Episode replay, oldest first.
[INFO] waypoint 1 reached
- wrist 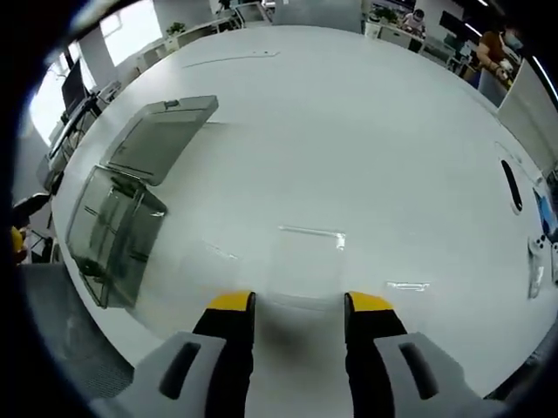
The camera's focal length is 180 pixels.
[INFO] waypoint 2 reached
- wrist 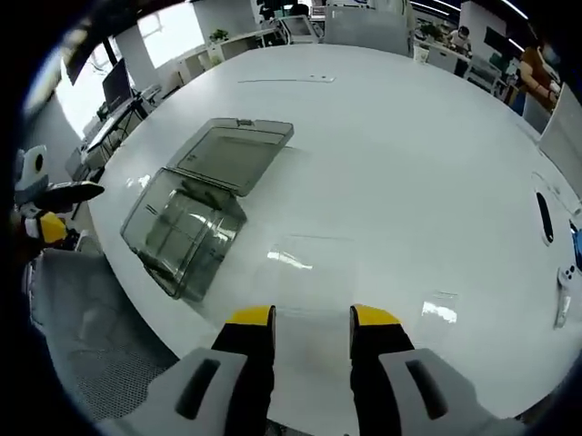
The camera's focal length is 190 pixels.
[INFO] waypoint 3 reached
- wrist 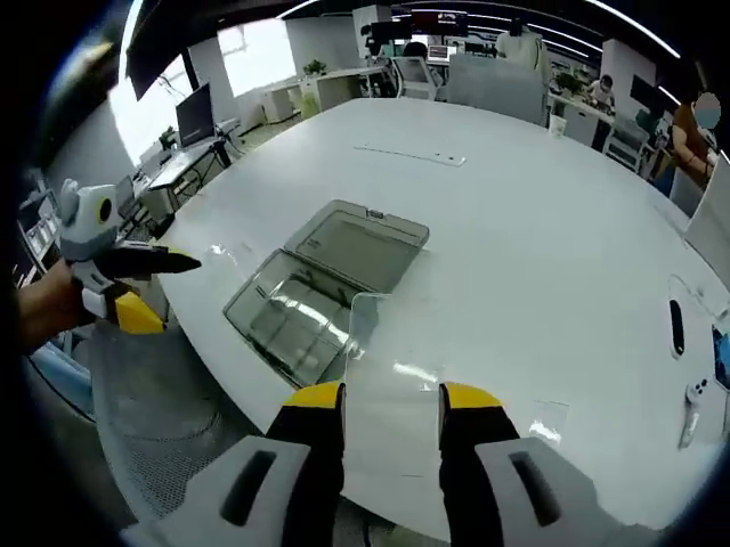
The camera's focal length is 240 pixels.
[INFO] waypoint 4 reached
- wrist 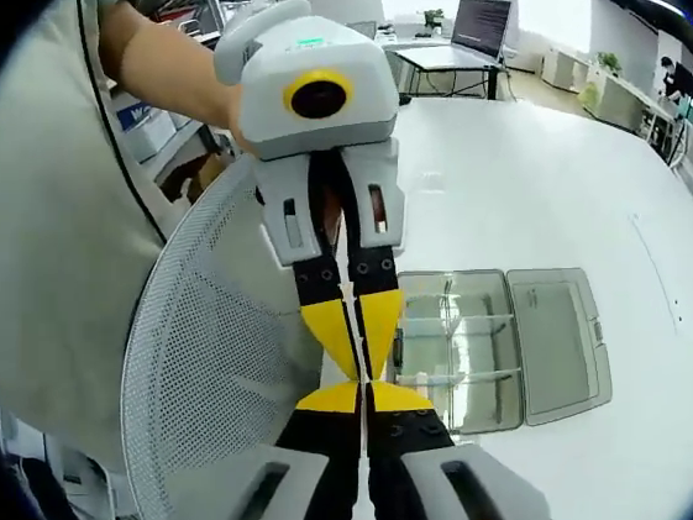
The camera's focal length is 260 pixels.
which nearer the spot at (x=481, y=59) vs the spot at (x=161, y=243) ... the spot at (x=161, y=243)
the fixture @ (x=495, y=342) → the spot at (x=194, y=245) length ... 32.8 centimetres
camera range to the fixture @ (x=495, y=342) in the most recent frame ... 23.8 centimetres
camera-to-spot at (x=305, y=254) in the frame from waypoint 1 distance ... 13.4 centimetres
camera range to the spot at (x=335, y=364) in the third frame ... 21.5 centimetres
